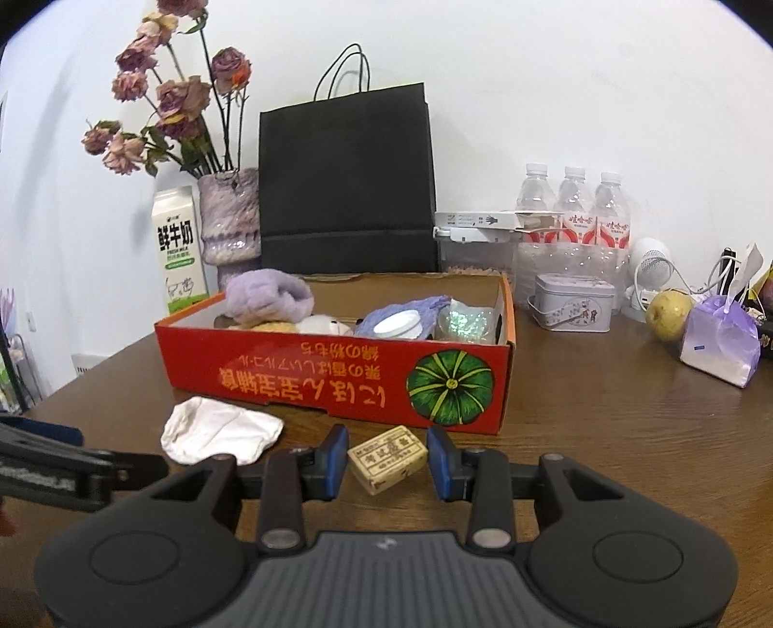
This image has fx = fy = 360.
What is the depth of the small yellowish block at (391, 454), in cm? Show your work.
True span ≈ 3.0 cm
Endpoints: (355, 477), (419, 438)
Span in pixels = √((419 − 355)² + (477 − 438)²) = 75 px
Depth = focal length × true span ÷ span in pixels = 360 × 3.0 ÷ 75 = 14.4 cm
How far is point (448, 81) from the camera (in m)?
0.448
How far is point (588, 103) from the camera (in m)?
0.407
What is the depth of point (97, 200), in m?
0.655
